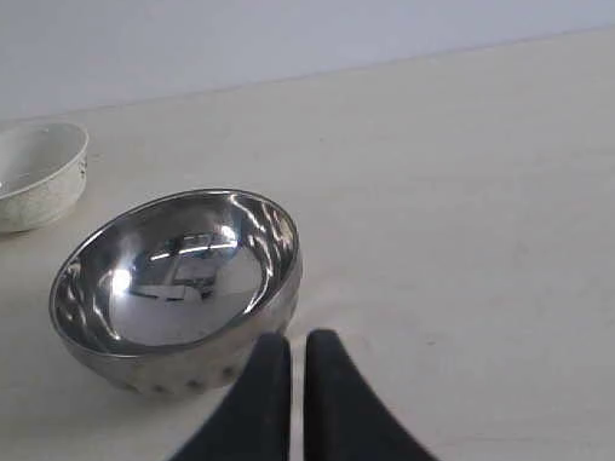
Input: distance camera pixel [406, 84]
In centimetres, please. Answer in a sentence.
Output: The z-distance from the camera to pixel [406, 84] is 59.8 centimeters.
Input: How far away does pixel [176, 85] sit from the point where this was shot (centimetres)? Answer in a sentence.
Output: Relative to the camera, pixel [176, 85] sits at a depth of 65.4 centimeters.
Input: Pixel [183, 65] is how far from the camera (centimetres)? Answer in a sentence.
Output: The distance between the lens and pixel [183, 65] is 63.8 centimeters.
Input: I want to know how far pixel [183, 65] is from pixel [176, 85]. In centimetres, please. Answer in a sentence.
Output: A straight line from pixel [183, 65] to pixel [176, 85] would be 2.6 centimeters long.
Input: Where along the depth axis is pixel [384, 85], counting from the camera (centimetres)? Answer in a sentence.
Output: Seen from the camera, pixel [384, 85] lies at a depth of 60.4 centimeters.
